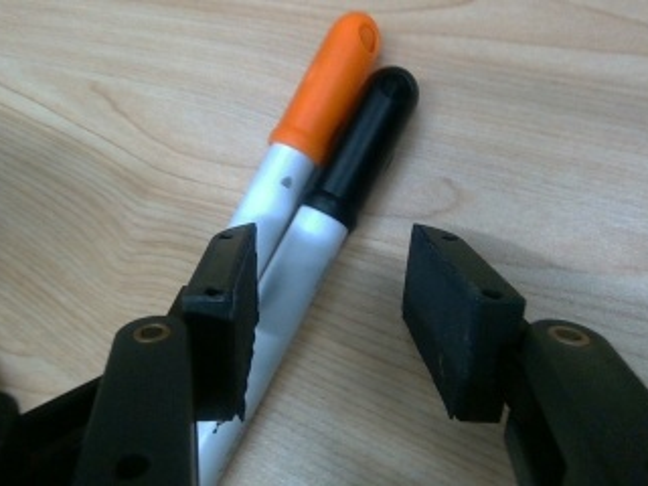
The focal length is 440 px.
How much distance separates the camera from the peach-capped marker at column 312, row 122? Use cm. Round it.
Around 12 cm
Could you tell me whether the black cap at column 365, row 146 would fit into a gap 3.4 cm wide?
Yes
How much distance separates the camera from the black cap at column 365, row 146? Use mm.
Around 117 mm
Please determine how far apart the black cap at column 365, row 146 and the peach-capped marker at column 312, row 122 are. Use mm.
Around 16 mm
